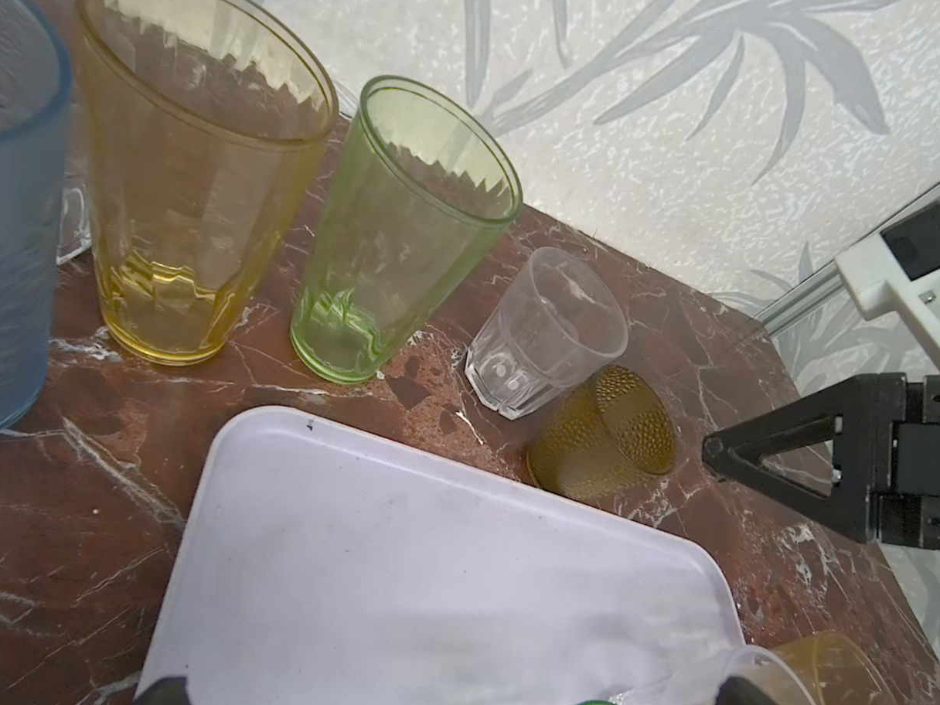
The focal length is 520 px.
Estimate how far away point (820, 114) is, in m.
0.579
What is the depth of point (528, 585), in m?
0.316
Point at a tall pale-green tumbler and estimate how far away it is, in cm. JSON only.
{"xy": [395, 201], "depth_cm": 21.2}
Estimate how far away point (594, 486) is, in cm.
33.3
